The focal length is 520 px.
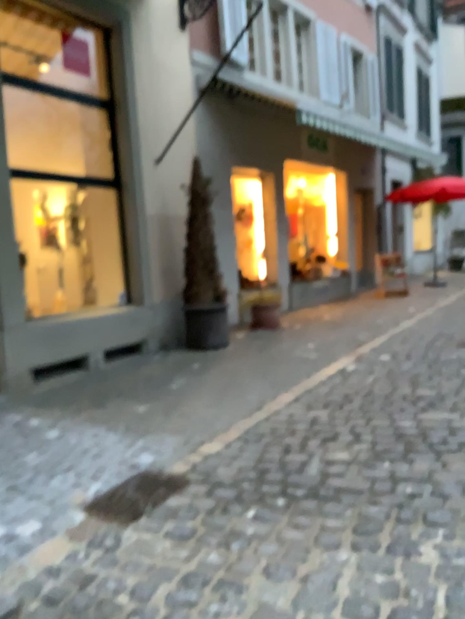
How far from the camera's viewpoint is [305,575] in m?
2.01

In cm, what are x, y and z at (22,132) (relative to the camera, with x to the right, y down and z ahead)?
(-192, -156, 475)

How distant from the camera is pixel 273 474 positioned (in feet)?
9.62

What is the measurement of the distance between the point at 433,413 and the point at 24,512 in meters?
2.59

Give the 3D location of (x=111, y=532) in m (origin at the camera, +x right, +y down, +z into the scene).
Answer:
(-0.57, 1.09, 2.45)

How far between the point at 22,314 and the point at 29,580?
287 centimetres

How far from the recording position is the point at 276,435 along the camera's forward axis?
350 centimetres

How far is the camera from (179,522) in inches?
98.4

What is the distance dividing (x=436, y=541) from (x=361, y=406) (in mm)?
1763

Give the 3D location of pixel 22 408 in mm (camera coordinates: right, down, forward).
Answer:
(-1707, 864, 4219)

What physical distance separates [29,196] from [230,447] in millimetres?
3120

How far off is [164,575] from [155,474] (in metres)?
0.97

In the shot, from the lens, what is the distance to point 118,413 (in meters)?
4.03

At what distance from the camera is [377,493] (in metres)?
2.57

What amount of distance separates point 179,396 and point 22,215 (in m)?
2.22

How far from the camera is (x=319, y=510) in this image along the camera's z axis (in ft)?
8.17

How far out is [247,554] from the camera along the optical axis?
7.22 ft

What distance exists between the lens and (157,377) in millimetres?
4996
